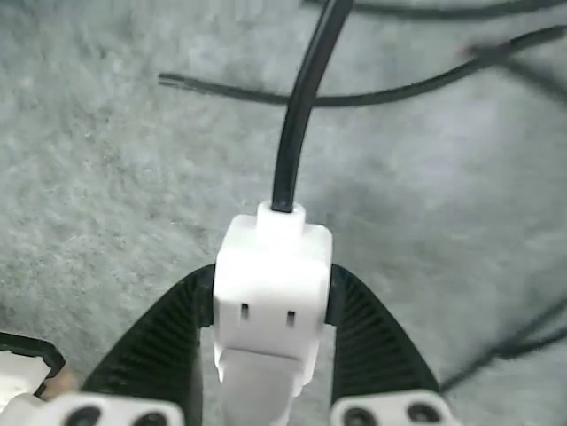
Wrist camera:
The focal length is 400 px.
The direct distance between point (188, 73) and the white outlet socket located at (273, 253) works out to 7 cm.
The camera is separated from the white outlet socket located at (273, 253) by 11 cm.
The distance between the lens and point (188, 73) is 13 cm.
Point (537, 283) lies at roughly 17 cm from the camera.
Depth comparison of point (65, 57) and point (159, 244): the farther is point (159, 244).
